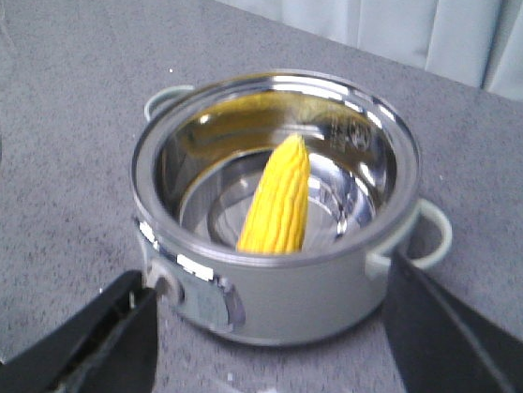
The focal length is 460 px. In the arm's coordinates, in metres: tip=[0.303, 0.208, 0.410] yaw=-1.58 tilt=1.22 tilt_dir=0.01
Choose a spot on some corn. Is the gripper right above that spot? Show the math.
Corn: pixel (276, 217)
Spot straight below the gripper: below the image
Offset right in the image: about 0.001 m
Offset up in the image: about 0.199 m
Image right, in the arm's axes = (cos(yaw), sin(yaw)) = (cos(-1.58), sin(-1.58)) = (-0.009, -1.000)
Image up, in the arm's axes = (-sin(yaw), cos(yaw)) = (1.000, -0.009)
Move = offset right * image right + offset up * image up = 0.001 * (-0.009, -1.000) + 0.199 * (1.000, -0.009) = (0.199, -0.003) m
Goal = tip + move = (0.303, 0.208) + (0.199, -0.003) = (0.502, 0.205) m
Distance to move = sqrt(0.199^2 + (-0.003)^2) = 0.199 m
Lined up (within 0.02 m)? 0.199 >= 0.02, so no
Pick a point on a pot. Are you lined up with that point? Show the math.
Pot: pixel (208, 140)
Spot straight below the gripper: below the image
Offset right in the image: about -0.064 m
Offset up in the image: about 0.305 m
Image right, in the arm's axes = (cos(yaw), sin(yaw)) = (cos(-1.58), sin(-1.58)) = (-0.009, -1.000)
Image up, in the arm's axes = (-sin(yaw), cos(yaw)) = (1.000, -0.009)
Move = offset right * image right + offset up * image up = -0.064 * (-0.009, -1.000) + 0.305 * (1.000, -0.009) = (0.306, 0.061) m
Goal = tip + move = (0.303, 0.208) + (0.306, 0.061) = (0.609, 0.269) m
Distance to move = sqrt(0.306^2 + 0.061^2) = 0.312 m
Lined up (within 0.02 m)? 0.312 >= 0.02, so no
